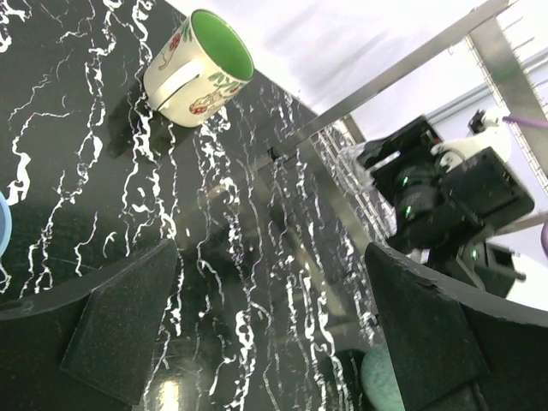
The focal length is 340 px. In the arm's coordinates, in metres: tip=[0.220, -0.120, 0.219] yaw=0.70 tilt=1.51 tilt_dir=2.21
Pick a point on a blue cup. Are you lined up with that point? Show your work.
Blue cup: at (4, 209)
Spot straight below the gripper: (84, 337)
Error right in the image ≈ -0.092 m
Error up in the image ≈ 0.029 m
Image right, in the arm's axes = (cos(yaw), sin(yaw)) = (cos(0.70), sin(0.70)) = (0.765, 0.644)
Image up, in the arm's axes = (-sin(yaw), cos(yaw)) = (-0.644, 0.765)
Move = error right · image right + error up · image up = -0.092 · (0.765, 0.644) + 0.029 · (-0.644, 0.765) = (-0.089, -0.037) m
Goal = tip + move = (0.220, -0.120) + (-0.089, -0.037) = (0.131, -0.157) m
Length of the move = √((-0.089)² + (-0.037)²) = 0.096 m
Lined up (within 0.02 m)? 0.096 ≥ 0.02, so no
